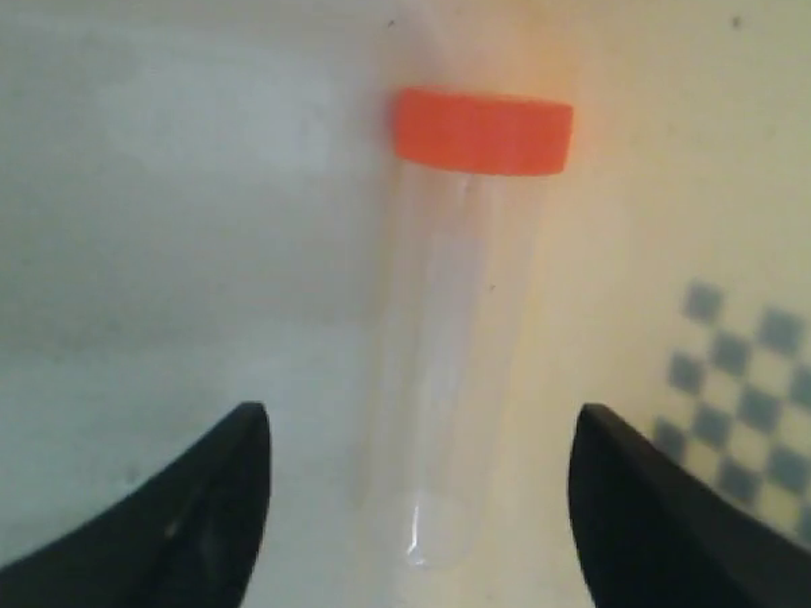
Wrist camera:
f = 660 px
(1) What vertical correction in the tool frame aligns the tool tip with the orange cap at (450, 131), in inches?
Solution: Up by 2.1in.
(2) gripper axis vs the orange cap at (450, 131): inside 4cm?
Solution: No.
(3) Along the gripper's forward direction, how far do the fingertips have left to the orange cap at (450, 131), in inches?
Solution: ~0.9in.
